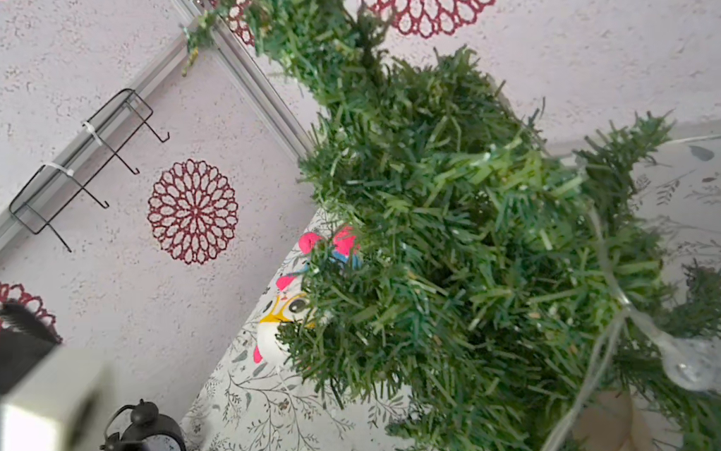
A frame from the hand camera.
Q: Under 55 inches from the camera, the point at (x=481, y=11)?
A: yes
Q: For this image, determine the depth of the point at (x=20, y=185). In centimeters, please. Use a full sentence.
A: The estimated depth of the point at (x=20, y=185) from the camera is 59.6 centimeters.
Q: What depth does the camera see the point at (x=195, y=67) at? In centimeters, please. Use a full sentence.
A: The distance between the lens and the point at (x=195, y=67) is 79.2 centimeters.
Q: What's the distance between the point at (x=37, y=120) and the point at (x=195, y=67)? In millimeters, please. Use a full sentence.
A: The segment joining the point at (x=37, y=120) and the point at (x=195, y=67) has a length of 276 millimeters.
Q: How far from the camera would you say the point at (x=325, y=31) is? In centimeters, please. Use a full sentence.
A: From where the picture was taken, the point at (x=325, y=31) is about 19.3 centimeters away.
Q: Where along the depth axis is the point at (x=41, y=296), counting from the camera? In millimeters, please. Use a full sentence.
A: The distance between the lens and the point at (x=41, y=296) is 614 millimeters.
